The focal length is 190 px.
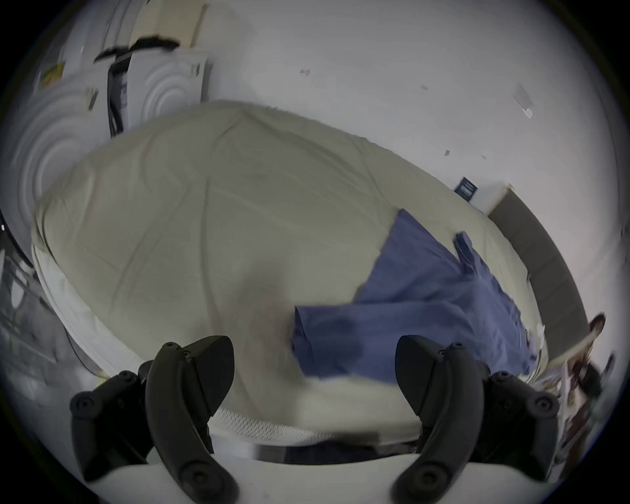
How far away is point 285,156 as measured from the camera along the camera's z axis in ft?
1.341

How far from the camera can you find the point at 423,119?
793mm

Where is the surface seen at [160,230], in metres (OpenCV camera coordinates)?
(-0.210, -0.030, 0.196)

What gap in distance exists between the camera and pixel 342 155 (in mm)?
535

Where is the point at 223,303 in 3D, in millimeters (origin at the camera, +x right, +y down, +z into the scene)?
(-95, 53, 175)

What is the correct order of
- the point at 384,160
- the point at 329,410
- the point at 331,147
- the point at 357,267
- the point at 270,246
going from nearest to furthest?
1. the point at 329,410
2. the point at 270,246
3. the point at 357,267
4. the point at 331,147
5. the point at 384,160

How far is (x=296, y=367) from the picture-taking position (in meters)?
0.161

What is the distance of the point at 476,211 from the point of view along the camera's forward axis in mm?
900

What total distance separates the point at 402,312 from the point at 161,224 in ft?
1.149

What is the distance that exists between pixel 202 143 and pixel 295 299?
0.440m

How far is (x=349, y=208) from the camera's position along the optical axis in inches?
13.69

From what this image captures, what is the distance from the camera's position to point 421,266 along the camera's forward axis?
0.305 metres

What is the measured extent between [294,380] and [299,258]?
14.6 cm

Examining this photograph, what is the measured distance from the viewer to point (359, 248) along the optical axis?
288mm

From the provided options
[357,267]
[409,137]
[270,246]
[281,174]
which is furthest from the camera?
[409,137]

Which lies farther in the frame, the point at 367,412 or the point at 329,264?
the point at 329,264

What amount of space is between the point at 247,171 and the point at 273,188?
7.4 cm

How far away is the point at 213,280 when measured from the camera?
186mm

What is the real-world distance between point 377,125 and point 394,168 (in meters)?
0.466

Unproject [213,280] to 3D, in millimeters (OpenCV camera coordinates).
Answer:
(-113, 31, 186)

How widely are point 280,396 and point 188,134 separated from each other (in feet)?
2.012

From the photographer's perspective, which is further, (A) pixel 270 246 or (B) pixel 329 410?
(A) pixel 270 246
